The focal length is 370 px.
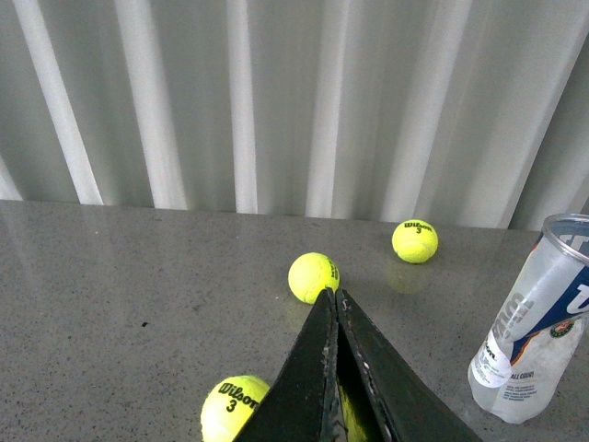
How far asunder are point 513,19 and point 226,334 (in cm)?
58.3

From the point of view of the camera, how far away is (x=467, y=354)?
1.427 ft

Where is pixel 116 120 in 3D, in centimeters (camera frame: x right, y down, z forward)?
(-30.6, -18.3, 62.8)

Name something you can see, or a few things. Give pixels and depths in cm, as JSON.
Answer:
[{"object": "can", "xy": [537, 322], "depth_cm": 29.5}]

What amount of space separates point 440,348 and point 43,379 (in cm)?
43.9

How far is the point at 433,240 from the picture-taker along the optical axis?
22.08 inches

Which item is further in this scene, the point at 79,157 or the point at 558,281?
the point at 79,157

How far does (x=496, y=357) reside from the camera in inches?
13.01

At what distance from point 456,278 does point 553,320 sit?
276 mm

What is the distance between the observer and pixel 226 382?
31.9cm

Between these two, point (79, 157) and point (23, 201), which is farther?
point (23, 201)

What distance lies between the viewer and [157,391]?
37.0 cm

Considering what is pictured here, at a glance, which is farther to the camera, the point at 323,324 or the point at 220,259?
the point at 220,259

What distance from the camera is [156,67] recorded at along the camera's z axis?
21.46 inches

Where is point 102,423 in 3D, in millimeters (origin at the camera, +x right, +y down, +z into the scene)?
(-179, 183, 339)

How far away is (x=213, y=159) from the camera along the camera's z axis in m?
0.668

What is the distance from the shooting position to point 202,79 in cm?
58.7

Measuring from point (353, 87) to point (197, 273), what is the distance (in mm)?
367
